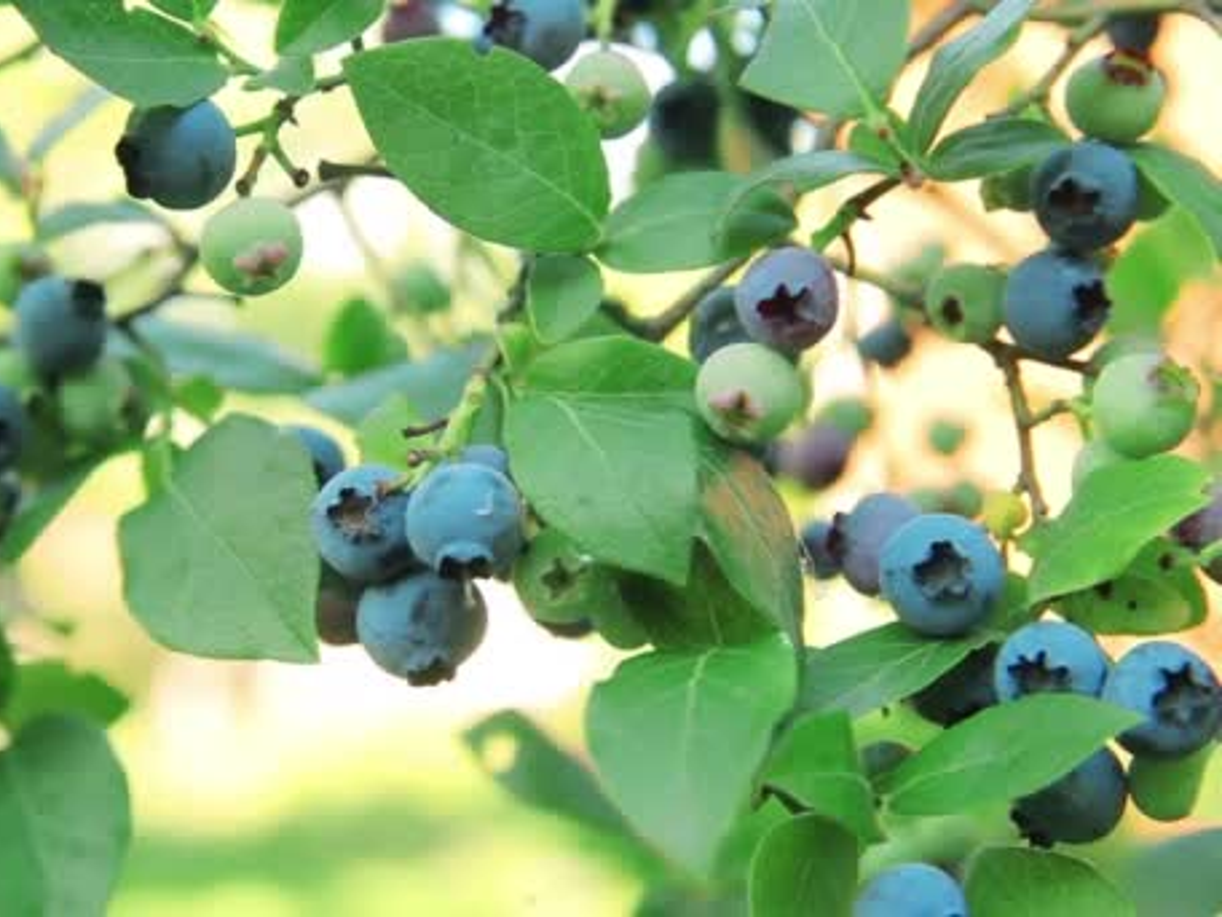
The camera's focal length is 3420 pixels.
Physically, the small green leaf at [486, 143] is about 3.5 centimetres in length.
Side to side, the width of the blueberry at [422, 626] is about 1.5 centimetres.
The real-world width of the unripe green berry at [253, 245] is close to 1.2 centimetres.
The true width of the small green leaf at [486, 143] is 2.0 centimetres.
